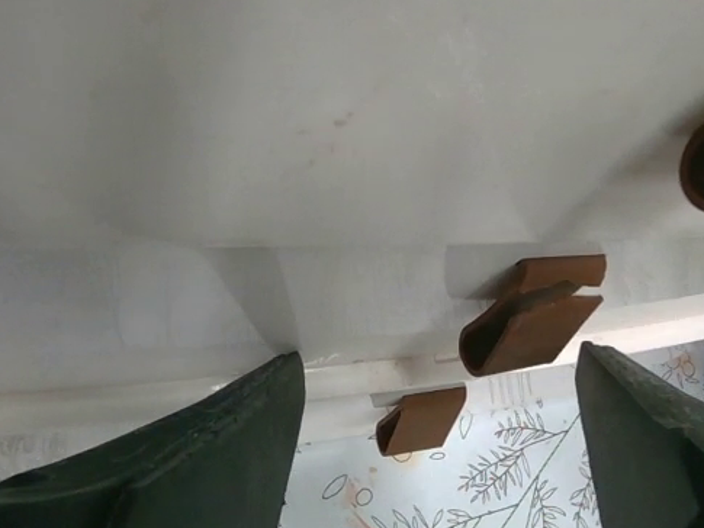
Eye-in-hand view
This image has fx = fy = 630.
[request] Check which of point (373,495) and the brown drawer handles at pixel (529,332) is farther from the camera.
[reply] Point (373,495)
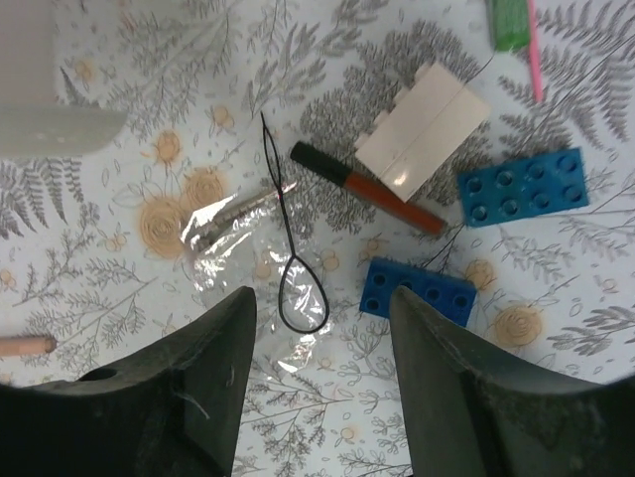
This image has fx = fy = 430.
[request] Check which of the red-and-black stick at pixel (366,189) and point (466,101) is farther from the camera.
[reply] The red-and-black stick at pixel (366,189)
